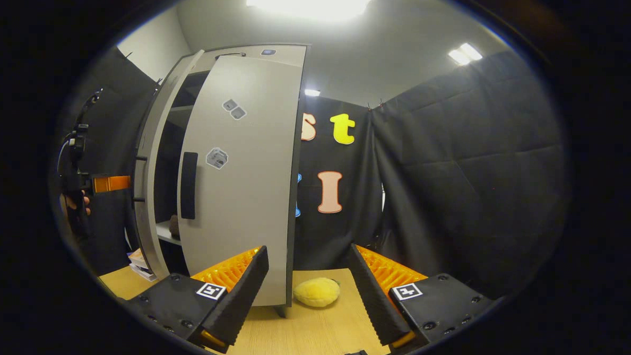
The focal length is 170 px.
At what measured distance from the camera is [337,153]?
1.210 m

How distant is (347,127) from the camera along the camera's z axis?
1246 mm

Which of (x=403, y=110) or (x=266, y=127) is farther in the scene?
(x=403, y=110)

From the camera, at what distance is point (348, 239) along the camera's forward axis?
1.173 metres

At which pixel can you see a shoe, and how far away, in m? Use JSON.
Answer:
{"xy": [172, 225], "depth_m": 0.346}

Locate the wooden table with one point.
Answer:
[313, 332]

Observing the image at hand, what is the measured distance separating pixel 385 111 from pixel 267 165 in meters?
1.118

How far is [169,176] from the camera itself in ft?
1.659

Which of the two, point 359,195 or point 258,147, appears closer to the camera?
point 258,147

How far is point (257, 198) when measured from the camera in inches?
14.18

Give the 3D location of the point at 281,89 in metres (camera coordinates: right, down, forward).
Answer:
(-0.088, -0.267, 0.388)

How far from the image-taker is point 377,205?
3.711ft

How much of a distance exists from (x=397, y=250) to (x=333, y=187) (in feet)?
2.166

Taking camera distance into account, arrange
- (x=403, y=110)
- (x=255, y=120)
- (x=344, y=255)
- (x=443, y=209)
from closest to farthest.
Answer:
1. (x=255, y=120)
2. (x=443, y=209)
3. (x=403, y=110)
4. (x=344, y=255)

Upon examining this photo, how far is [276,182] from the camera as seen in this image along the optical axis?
0.383m

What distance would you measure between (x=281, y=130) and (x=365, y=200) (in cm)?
95.8

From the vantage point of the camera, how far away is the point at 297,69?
411 mm

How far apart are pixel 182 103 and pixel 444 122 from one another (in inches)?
48.44

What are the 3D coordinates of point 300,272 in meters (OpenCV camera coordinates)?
(-0.082, 0.613, 0.821)
